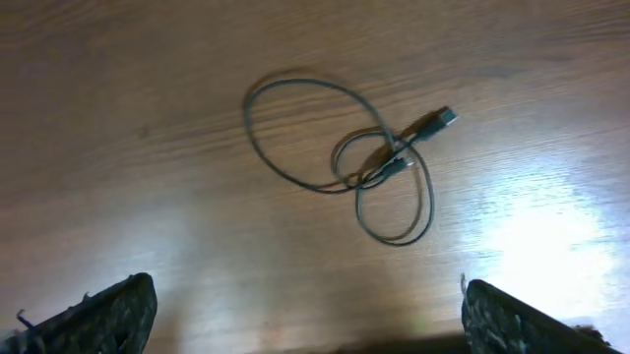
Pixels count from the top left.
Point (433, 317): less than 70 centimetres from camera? Yes.
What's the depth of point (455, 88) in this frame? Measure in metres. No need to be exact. 0.31 metres.
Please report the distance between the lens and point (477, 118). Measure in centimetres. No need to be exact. 31 centimetres.
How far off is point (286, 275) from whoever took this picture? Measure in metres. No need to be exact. 0.41 metres.
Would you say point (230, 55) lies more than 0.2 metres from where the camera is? Yes.
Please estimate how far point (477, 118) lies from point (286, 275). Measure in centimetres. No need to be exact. 28 centimetres.
